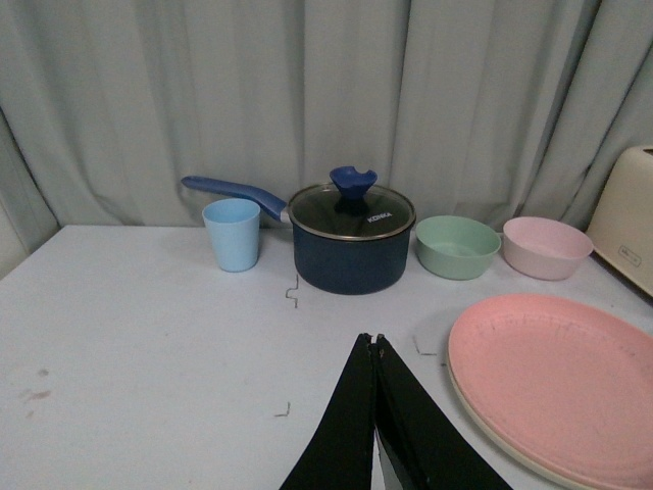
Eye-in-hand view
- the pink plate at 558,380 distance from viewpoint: 405 millimeters.
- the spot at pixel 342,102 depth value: 535 millimeters.
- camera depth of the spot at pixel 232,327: 480 millimeters.
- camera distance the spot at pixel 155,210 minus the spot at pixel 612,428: 285 millimeters.
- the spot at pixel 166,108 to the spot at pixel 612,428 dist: 612 millimeters.
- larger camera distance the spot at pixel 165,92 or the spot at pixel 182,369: The spot at pixel 165,92.
